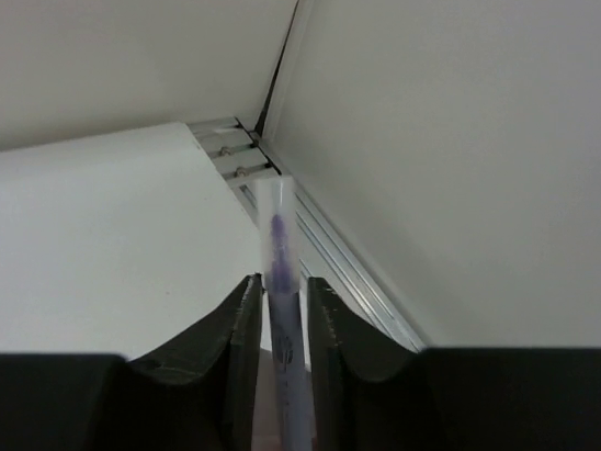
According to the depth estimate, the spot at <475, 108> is 316 millimeters from the camera.
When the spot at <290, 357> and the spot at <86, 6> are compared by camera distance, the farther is the spot at <86, 6>.
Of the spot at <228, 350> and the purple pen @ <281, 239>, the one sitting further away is the purple pen @ <281, 239>.
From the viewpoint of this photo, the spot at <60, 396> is 32 millimeters away.
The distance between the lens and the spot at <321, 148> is 440 millimeters.
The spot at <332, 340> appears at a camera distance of 89 millimeters.
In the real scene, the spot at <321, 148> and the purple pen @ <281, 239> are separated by 307 millimeters, point to point.
